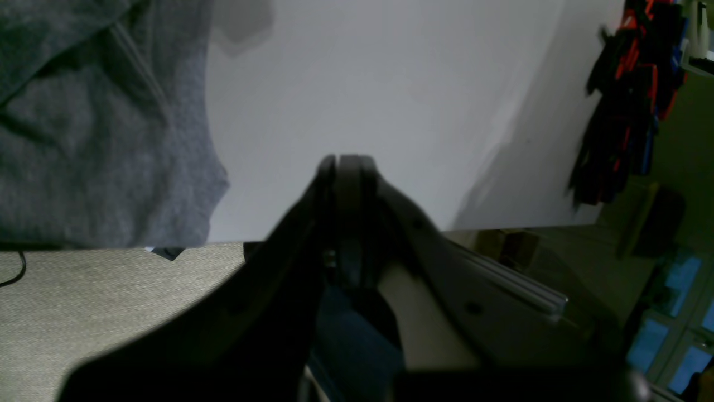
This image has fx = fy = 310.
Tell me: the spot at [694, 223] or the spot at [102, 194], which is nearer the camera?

the spot at [102, 194]

